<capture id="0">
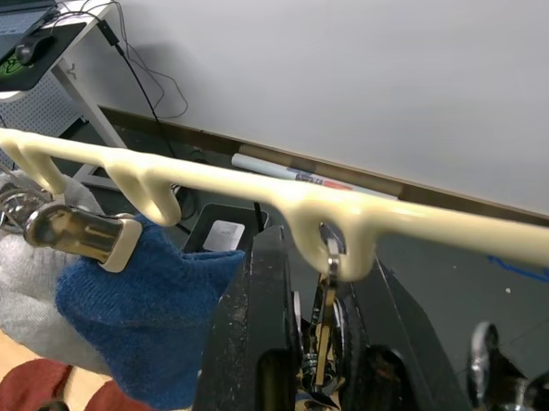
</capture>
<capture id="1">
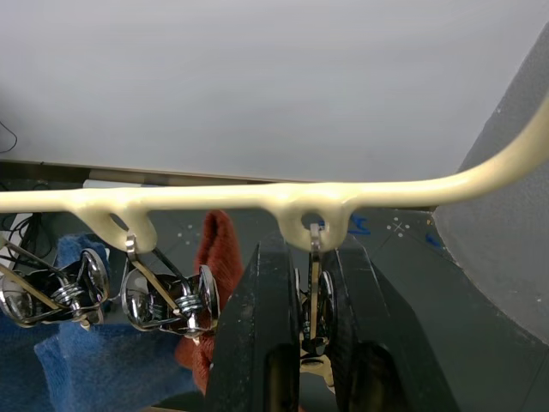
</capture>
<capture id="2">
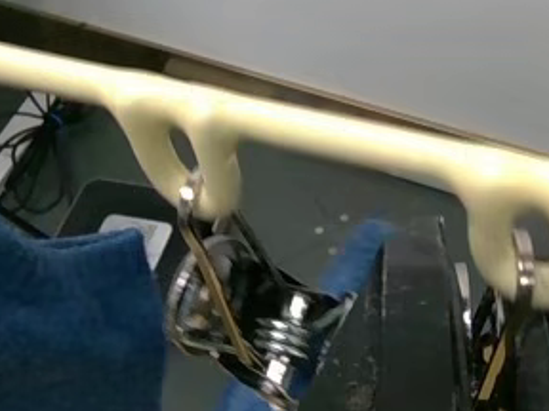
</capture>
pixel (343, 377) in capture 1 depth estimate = 2.6 in.
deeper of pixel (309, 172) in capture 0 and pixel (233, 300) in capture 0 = Pixel (309, 172) in capture 0.
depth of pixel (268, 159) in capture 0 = 51.1 in.
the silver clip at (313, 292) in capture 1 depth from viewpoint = 3.2 in.
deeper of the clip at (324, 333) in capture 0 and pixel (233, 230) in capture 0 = Pixel (233, 230) in capture 0.
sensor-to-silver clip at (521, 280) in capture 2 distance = 2.9 in.
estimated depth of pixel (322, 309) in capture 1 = 3.2 in.
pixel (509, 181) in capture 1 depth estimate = 2.8 in.
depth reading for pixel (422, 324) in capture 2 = 2.8 in.
